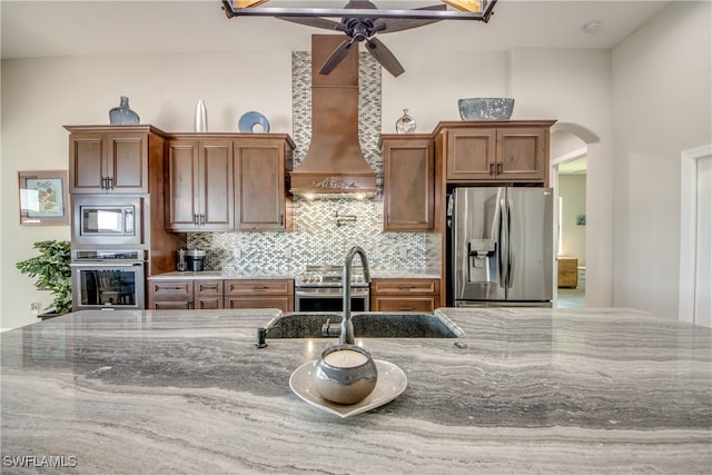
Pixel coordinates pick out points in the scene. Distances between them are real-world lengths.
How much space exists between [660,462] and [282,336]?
1.35 metres

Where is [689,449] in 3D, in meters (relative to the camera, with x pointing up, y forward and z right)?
(-0.42, 0.62, 0.66)

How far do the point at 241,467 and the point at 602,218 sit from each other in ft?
14.0

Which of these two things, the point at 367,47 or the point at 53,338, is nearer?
the point at 53,338

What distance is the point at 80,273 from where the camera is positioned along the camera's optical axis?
302 cm

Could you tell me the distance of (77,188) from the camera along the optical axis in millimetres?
3055

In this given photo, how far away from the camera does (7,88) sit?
3686mm

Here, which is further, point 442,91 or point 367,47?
point 442,91

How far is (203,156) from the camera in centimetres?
326

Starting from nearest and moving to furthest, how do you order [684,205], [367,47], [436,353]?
1. [436,353]
2. [367,47]
3. [684,205]

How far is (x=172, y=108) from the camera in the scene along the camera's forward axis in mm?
3637

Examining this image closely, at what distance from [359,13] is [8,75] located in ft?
16.0

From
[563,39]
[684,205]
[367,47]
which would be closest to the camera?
[367,47]

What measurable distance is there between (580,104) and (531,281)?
2220mm

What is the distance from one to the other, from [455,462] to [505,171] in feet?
9.50

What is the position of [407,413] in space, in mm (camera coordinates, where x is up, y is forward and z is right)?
(-416, 740, 122)

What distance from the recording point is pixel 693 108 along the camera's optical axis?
2605 millimetres

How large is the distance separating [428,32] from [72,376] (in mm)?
3754

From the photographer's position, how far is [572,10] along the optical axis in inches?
115

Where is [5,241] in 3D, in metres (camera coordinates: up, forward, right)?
(-0.05, 3.71, -4.17)

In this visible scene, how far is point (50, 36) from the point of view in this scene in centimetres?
329

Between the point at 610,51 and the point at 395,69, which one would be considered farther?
the point at 610,51

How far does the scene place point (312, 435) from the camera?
66 cm
